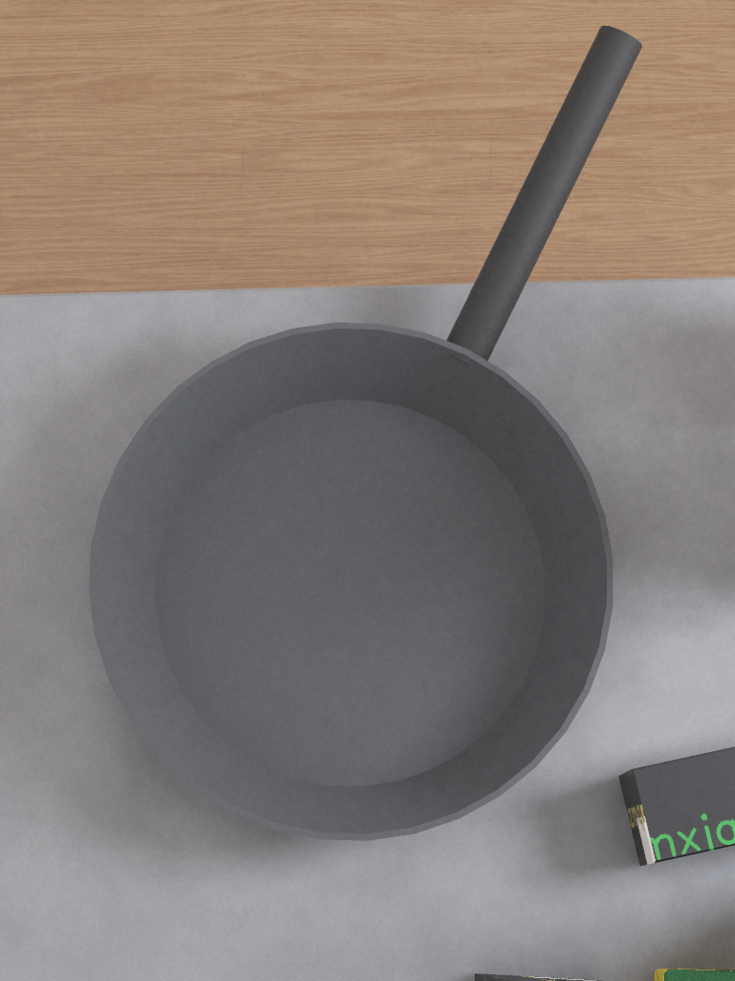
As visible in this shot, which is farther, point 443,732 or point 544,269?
point 544,269

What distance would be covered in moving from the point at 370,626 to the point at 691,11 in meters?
1.26

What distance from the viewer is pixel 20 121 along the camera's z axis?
81.38 inches

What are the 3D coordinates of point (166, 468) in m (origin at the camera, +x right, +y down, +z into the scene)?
(-0.095, -0.010, 1.011)

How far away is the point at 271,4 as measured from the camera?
2099 millimetres

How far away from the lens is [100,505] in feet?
3.22

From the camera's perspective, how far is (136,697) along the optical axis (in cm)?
97.2

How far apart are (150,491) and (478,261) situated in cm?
108.7

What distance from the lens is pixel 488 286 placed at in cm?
100.4

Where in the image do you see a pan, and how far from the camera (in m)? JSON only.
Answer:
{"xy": [365, 554], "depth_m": 1.023}

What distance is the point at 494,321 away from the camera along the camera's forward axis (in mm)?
1004

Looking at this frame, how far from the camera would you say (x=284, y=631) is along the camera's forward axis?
1014 millimetres

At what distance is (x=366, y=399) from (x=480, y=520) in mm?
81

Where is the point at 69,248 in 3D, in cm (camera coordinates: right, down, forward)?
(-28.4, -23.0, 204.2)

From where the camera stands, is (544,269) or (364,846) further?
(544,269)

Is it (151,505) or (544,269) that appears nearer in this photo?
(151,505)

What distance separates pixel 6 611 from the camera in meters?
1.02

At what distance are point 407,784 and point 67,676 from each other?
0.17m
